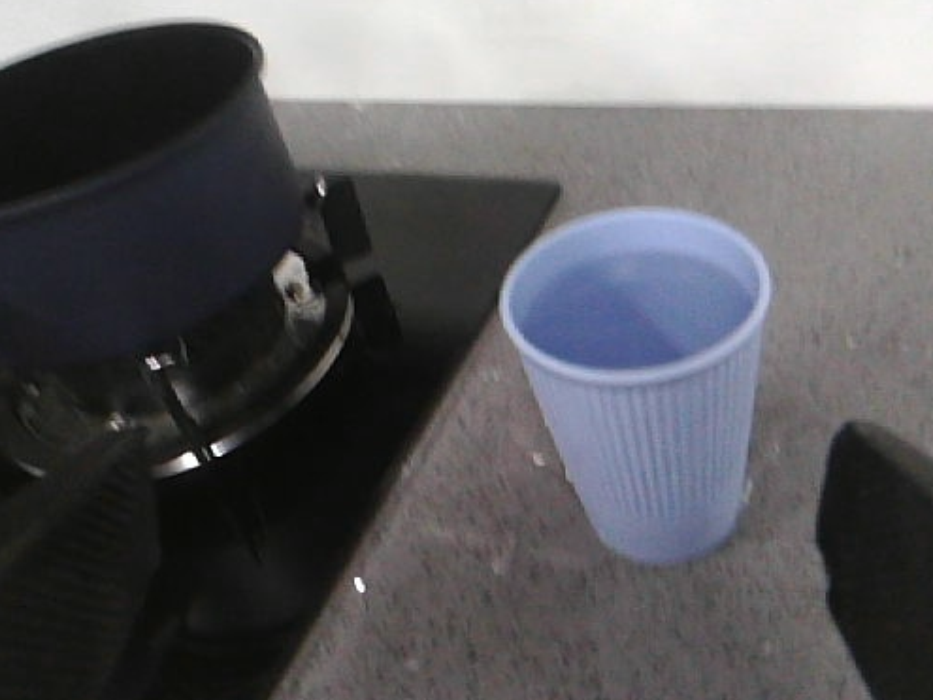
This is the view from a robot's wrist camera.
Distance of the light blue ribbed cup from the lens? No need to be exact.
I'd say 0.33 metres.
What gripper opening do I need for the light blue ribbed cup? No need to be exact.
It measures about 0.07 metres.
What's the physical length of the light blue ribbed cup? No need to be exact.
0.12 metres end to end.
